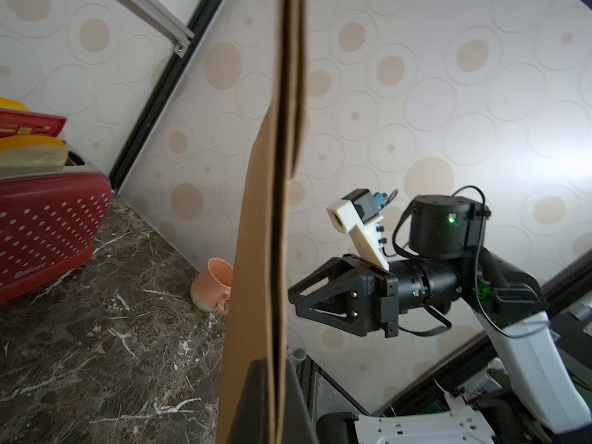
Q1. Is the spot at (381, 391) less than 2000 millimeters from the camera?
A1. yes

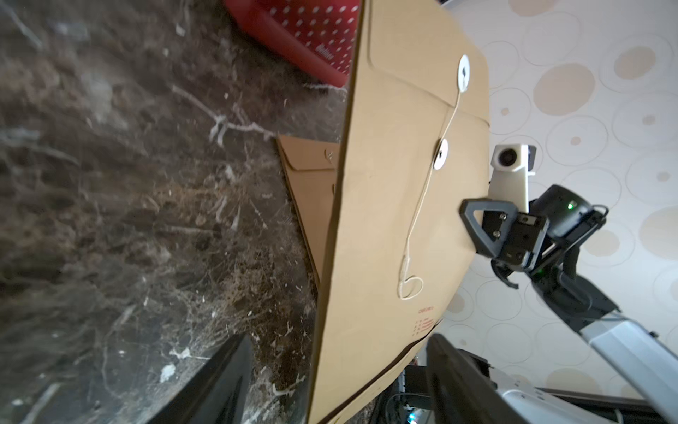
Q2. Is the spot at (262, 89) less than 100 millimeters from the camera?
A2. no

